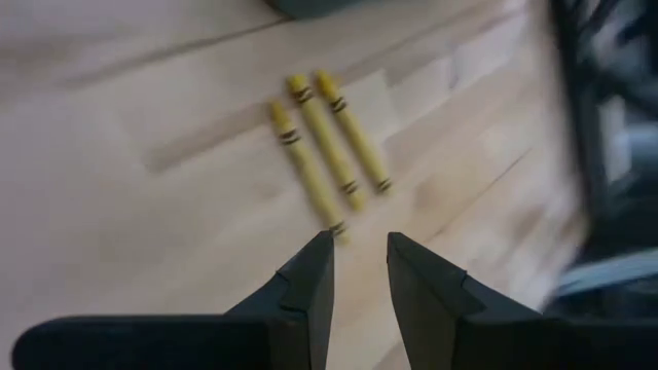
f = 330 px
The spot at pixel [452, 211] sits 27.7 centimeters from the camera.
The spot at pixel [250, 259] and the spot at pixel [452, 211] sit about 17.7 centimeters from each other.
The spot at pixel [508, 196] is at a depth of 33.2 centimeters.
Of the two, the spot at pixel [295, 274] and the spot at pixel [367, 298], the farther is the spot at pixel [367, 298].
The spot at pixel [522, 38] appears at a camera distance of 34.3 centimeters.
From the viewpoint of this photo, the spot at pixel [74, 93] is 13.0 centimeters away.
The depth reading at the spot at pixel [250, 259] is 17.5 centimeters.
